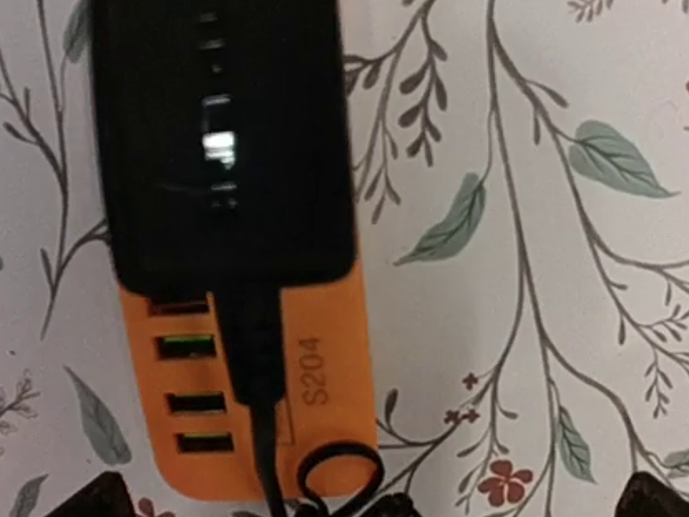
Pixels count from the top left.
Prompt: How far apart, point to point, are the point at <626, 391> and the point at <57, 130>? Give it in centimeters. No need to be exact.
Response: 17 cm

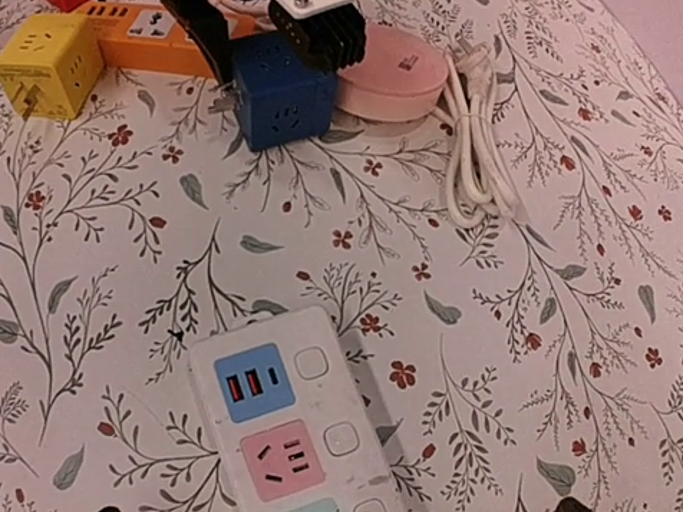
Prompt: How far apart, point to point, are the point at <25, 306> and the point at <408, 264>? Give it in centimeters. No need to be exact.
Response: 25 cm

